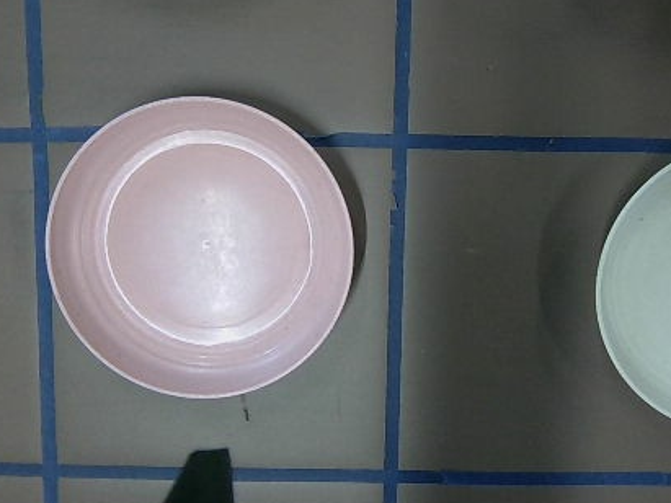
[request] Which sideways direction should the gripper take to stay clear of the pink plate at (x=201, y=227)? Return JSON.
[reply] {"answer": "right"}
[request] Would the gripper fingertips undershoot the pink plate at (x=201, y=227) given a forward move of 45 centimetres? Return JSON.
[reply] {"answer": false}
